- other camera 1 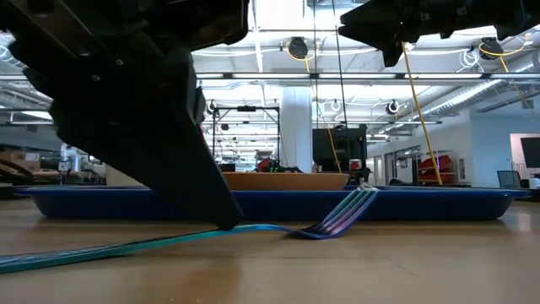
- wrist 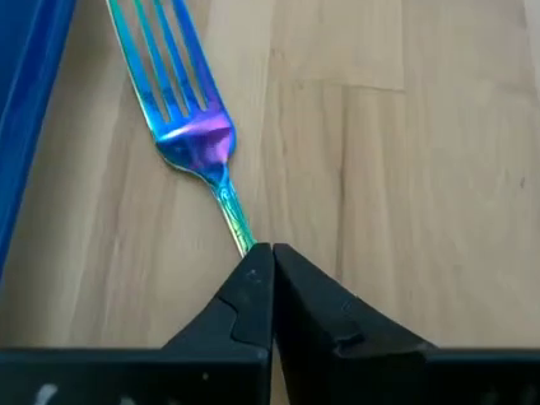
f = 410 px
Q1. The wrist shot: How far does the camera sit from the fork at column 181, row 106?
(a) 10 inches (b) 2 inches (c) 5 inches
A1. (c)

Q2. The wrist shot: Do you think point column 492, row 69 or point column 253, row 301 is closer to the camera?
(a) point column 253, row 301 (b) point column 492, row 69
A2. (a)

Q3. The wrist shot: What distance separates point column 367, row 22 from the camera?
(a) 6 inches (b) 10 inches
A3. (a)

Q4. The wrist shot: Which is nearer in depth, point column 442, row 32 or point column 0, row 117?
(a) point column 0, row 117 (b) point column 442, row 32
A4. (a)

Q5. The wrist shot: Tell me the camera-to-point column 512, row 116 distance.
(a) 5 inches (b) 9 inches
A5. (a)

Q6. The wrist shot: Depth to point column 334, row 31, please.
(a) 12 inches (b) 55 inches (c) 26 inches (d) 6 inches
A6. (d)

